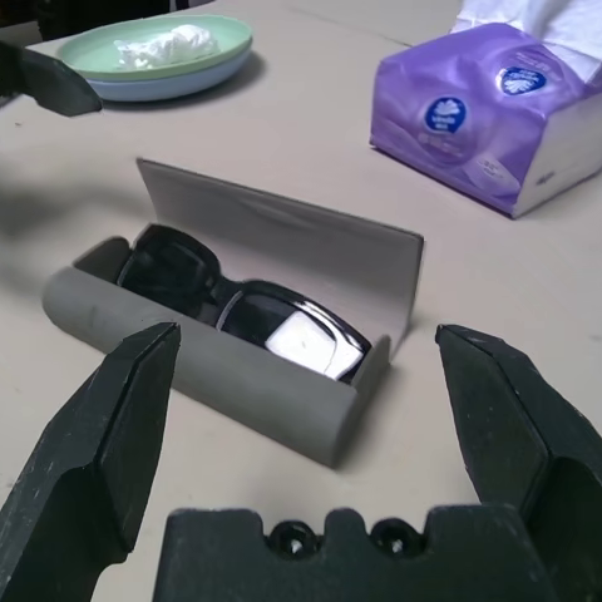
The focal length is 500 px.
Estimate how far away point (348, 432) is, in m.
0.179
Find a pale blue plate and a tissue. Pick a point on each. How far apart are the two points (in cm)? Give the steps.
Pale blue plate: pixel (144, 90), depth ~ 42.2 cm
Tissue: pixel (190, 43), depth ~ 45.4 cm
Gap across the image ~ 6.7 cm
Depth gap = 45.4 - 42.2 = 3.2 cm
Distance = sqrt(gap across the image**2 + depth gap**2) = sqrt(6.7**2 + 3.2**2) = 7.4 cm
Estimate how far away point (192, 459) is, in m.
0.185
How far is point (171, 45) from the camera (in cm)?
44.4
